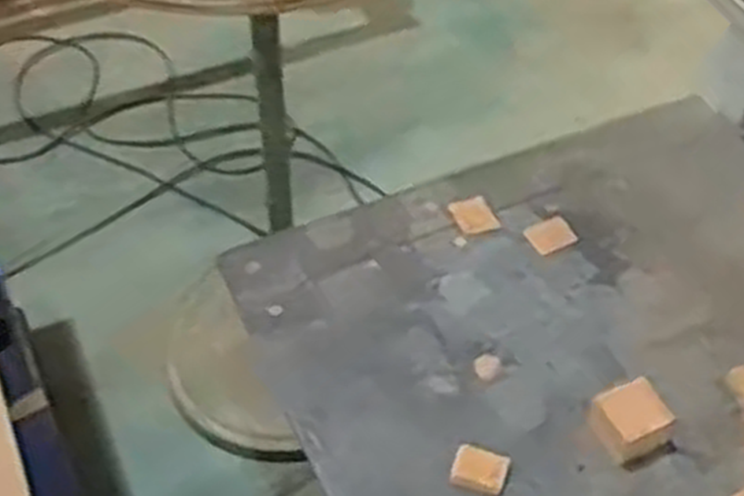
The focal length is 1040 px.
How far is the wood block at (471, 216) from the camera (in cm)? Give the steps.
Edge pixels: (447, 206), (501, 225)
True size: about 5.4 cm
Size in the image = sqrt((501 - 447)^2 + (225 - 206)^2) = 57 px
Distance from the camera = focal length * true size / size in the image = 1040 * 5.4 / 57 = 98.5 cm
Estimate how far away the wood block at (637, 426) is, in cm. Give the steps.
Edge pixels: (613, 386), (651, 453)
True size: about 6.3 cm
Size in the image = sqrt((651 - 613)^2 + (453 - 386)^2) = 77 px
Distance from the camera = focal length * true size / size in the image = 1040 * 6.3 / 77 = 85.1 cm
